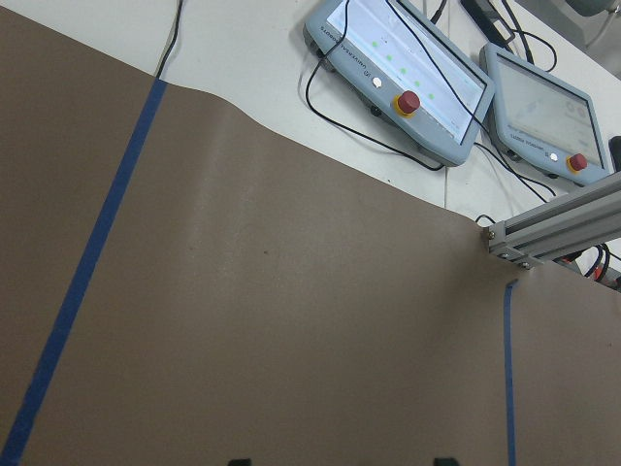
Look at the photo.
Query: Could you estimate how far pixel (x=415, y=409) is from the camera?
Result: Roughly 38.6 cm.
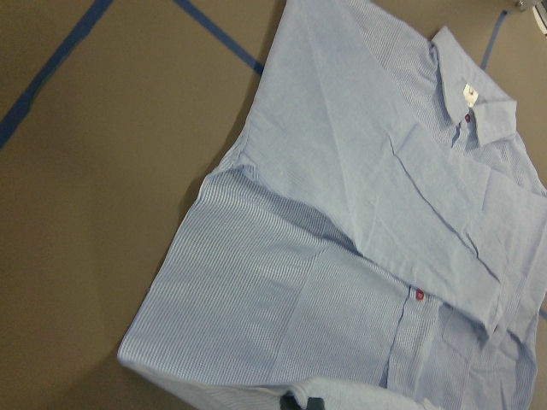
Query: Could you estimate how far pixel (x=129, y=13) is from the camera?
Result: Roughly 30.9 cm.
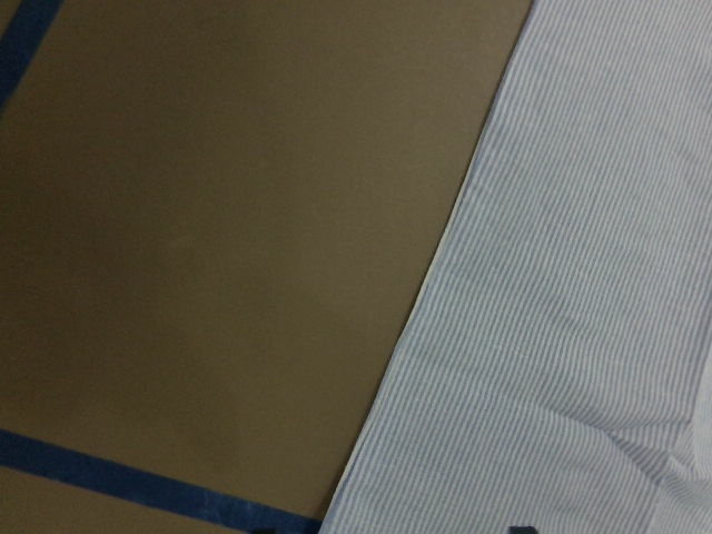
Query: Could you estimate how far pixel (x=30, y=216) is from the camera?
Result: Roughly 15.6 cm.
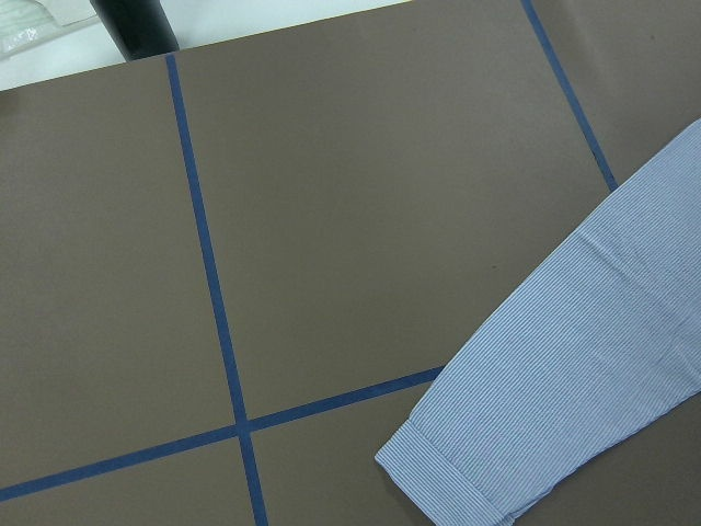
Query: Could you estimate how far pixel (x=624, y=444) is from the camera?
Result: Roughly 43.4 cm.
